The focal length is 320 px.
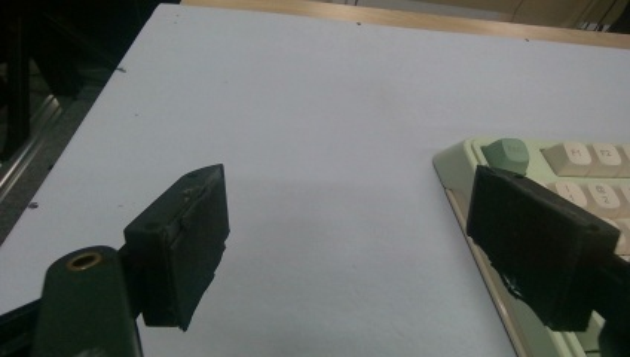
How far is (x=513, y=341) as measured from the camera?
0.138 metres

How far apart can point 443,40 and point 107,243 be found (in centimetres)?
34.7

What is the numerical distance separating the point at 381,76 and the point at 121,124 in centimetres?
19.9

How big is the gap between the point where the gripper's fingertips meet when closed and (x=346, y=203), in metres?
0.070

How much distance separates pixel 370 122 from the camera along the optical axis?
23.0cm

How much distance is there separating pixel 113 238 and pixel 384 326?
0.128 meters

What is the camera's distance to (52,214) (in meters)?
0.152

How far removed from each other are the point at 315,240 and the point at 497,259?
0.090 meters

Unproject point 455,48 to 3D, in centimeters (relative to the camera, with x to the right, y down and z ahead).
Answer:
(14.4, -13.4, 32.9)

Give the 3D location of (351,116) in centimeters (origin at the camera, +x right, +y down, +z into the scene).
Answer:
(2.6, -4.4, 23.2)

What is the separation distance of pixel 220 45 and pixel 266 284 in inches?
8.47

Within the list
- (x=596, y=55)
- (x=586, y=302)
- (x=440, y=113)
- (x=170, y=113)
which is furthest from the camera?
(x=596, y=55)

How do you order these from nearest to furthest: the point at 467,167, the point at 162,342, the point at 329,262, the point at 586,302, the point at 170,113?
the point at 586,302 < the point at 162,342 < the point at 329,262 < the point at 467,167 < the point at 170,113

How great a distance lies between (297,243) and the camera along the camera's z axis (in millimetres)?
159

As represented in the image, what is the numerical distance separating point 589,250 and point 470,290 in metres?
0.101

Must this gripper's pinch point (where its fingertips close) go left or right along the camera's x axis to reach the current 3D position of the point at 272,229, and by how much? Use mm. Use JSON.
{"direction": "left", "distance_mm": 31}

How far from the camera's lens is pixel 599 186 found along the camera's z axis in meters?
0.161

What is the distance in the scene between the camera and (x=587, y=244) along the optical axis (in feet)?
0.207

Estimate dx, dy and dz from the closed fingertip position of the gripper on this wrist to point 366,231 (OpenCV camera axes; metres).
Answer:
(0.017, 0.026, 0.058)

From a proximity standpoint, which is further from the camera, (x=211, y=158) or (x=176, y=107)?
(x=176, y=107)

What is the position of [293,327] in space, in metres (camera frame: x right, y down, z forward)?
(-0.009, 0.062, 0.133)

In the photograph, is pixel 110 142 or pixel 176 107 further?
pixel 176 107

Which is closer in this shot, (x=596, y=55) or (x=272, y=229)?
(x=272, y=229)

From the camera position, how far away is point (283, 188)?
0.181 metres

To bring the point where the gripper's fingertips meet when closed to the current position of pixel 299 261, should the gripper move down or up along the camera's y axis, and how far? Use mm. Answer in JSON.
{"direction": "down", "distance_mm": 37}

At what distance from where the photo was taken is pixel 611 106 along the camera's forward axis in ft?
0.957

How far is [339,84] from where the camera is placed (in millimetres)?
257
